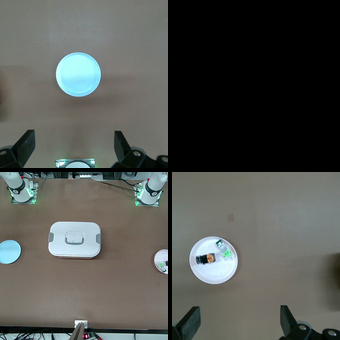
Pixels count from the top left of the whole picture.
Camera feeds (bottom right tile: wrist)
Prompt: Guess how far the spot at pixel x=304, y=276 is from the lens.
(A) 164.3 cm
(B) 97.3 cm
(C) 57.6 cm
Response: C

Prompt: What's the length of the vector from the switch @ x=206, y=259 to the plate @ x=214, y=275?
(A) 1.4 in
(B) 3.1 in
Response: B

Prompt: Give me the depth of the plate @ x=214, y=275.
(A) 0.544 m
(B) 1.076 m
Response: A

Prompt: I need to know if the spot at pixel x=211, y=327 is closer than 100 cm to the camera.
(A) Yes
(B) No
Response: A

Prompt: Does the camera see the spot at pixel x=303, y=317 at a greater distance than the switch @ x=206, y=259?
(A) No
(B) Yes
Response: B

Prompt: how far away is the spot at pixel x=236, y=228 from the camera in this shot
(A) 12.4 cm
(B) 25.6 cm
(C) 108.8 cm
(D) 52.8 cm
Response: D

